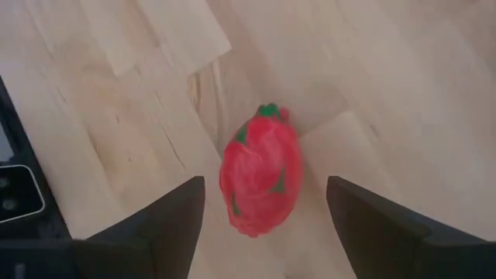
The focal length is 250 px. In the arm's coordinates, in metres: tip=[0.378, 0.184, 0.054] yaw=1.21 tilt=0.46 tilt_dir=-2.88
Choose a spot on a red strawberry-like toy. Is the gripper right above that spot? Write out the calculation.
Red strawberry-like toy: pixel (262, 167)
Where the gripper would land: (274, 181)
Offset right in the picture ≈ -0.006 m
Offset up in the picture ≈ 0.006 m
Picture right, in the arm's axes = (cos(yaw), sin(yaw)) = (cos(1.21), sin(1.21)) = (0.353, 0.936)
Picture up, in the arm's axes = (-sin(yaw), cos(yaw)) = (-0.936, 0.353)
Move = offset right × picture right + offset up × picture up = -0.006 × (0.353, 0.936) + 0.006 × (-0.936, 0.353) = (-0.008, -0.003) m
Target = tip + move = (0.378, 0.184) + (-0.008, -0.003) = (0.370, 0.181) m
Distance to move = √((-0.008)² + (-0.003)²) = 0.009 m
Lined up (within 0.02 m)? 0.009 < 0.02, so yes
